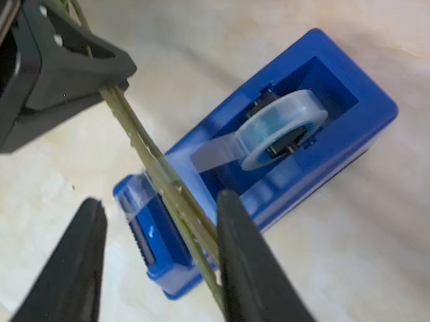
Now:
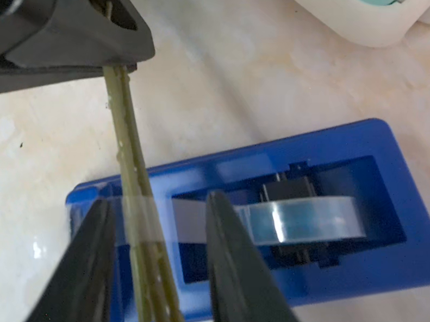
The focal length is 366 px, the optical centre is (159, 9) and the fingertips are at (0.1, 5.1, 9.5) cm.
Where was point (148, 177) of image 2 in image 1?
[161, 149]
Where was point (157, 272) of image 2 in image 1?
[183, 199]
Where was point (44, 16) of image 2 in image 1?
[38, 67]
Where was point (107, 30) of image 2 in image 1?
[89, 62]
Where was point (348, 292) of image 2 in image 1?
[330, 155]
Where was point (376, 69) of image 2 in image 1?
out of view
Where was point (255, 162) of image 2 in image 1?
[236, 102]
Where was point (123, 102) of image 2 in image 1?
[123, 109]
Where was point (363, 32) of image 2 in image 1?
out of view
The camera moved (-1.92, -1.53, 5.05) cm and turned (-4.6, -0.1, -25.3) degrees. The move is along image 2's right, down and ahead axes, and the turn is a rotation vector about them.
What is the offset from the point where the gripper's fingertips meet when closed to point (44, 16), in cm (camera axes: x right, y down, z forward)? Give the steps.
In image 1: (38, 67)
Lens distortion: small, but non-square pixels can throw off triangulation
Depth ≈ 8.6 cm
Right of the camera = (x - centre x) * depth / focal length = (44 - 159) * 8.6 / 366 = -2.7 cm
Down from the camera = (y - centre y) * depth / focal length = (16 - 9) * 8.6 / 366 = 0.2 cm
From the fingertips = (right, down, depth) - fingertips = (-2.7, 0.2, 8.6) - (0.1, 5.1, 9.5) = (-2.8, -4.9, -0.9) cm
Between the fingers? no
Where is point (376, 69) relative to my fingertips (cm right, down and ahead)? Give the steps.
In image 1: out of view, so can't triangulate
Depth ≈ 25.4 cm
Right of the camera ≈ 15.1 cm
Down from the camera ≈ 3.9 cm
From the fingertips = (right, down, depth) - fingertips = (15.1, 3.9, 25.4) - (0.1, 5.1, 9.5) = (15.0, -1.2, 15.9) cm
Between the fingers? no
